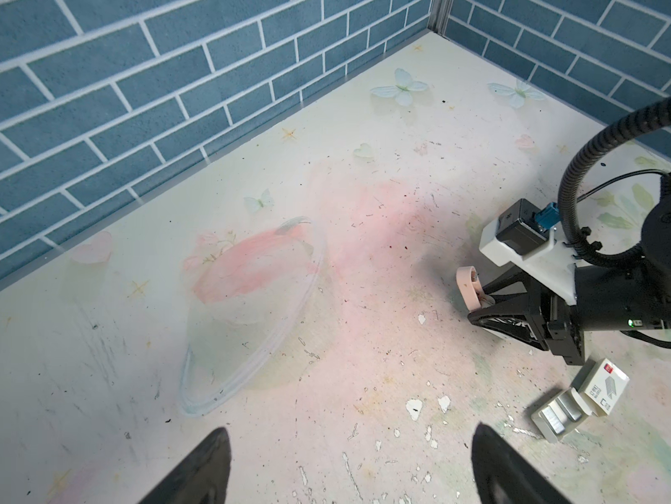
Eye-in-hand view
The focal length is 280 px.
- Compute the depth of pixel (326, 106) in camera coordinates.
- 556 mm.
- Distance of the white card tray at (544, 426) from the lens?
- 273 mm.
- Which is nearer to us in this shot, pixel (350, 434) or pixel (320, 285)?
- Pixel (350, 434).
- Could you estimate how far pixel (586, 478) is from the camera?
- 265 mm.
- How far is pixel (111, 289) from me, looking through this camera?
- 379 mm.
